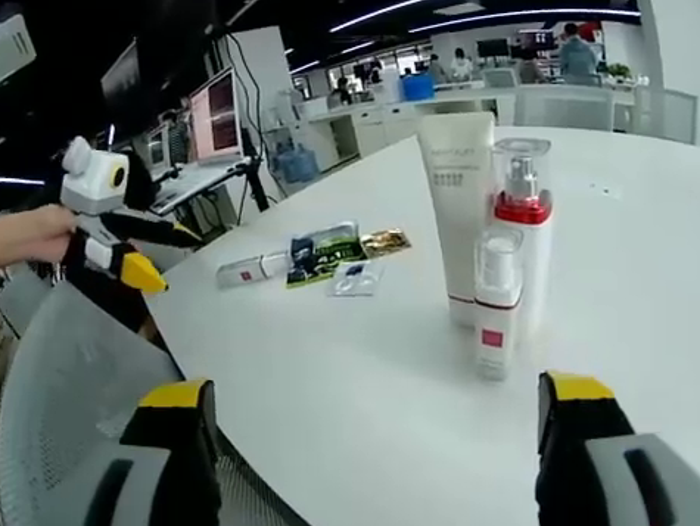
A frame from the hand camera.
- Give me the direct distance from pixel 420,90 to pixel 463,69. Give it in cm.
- Around 234 centimetres, point to point.
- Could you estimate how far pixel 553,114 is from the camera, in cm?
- It's about 88 centimetres away.
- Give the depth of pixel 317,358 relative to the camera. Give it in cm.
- 29 centimetres from the camera.
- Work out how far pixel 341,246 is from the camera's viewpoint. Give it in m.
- The depth is 0.47 metres.
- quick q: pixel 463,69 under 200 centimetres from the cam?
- nope
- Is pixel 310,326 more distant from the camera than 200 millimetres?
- yep
